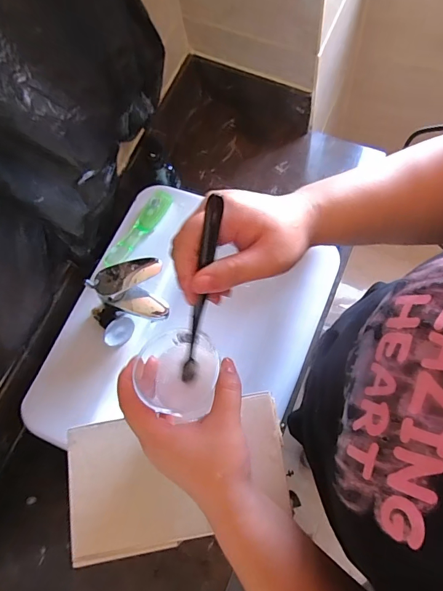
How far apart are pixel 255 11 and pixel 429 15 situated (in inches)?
22.17

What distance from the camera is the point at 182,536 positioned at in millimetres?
358

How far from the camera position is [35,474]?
74.1cm

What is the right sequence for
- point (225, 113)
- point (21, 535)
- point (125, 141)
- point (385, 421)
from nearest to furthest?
point (385, 421) < point (21, 535) < point (125, 141) < point (225, 113)

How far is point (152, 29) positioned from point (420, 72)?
0.834 m

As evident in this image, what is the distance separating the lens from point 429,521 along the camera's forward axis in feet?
0.567

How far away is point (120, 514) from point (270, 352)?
425 millimetres

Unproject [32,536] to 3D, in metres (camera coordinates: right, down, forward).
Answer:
(-0.346, 0.453, 0.701)

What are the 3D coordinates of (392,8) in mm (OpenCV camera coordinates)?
(466, -750, 1082)

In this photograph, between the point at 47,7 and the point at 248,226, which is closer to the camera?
the point at 248,226

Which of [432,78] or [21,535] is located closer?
[21,535]

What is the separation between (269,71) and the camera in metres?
0.918

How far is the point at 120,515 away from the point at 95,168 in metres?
0.556

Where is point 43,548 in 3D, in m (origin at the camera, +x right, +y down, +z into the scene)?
(-0.326, 0.474, 0.695)

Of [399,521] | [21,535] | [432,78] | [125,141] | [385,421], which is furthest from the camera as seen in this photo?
[432,78]

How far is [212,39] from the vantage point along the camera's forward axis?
36.28 inches

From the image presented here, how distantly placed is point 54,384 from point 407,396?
0.659 metres

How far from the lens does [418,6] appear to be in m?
1.054

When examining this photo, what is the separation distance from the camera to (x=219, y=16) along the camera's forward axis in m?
0.872

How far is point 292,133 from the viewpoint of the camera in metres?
0.970

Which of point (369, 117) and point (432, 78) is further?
point (369, 117)

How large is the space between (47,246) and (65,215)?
0.061 metres

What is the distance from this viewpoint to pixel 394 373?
227mm
